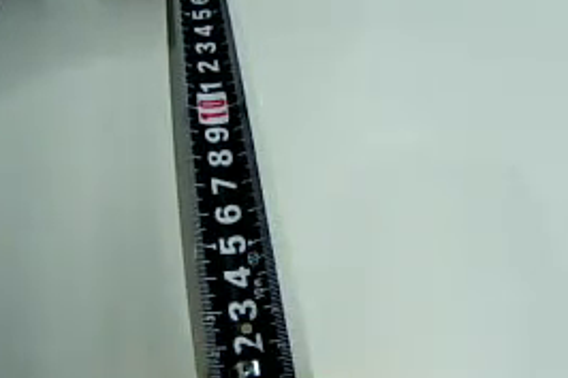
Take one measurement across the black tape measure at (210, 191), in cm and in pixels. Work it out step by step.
Actual size ≈ 2.5 cm
Opposite edges: (183, 196), (258, 183)
Size in the image = √((258 - 183)² + (196 - 183)²) = 76 px
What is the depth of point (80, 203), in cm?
15.5
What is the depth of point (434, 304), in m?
0.135
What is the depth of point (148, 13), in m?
0.194
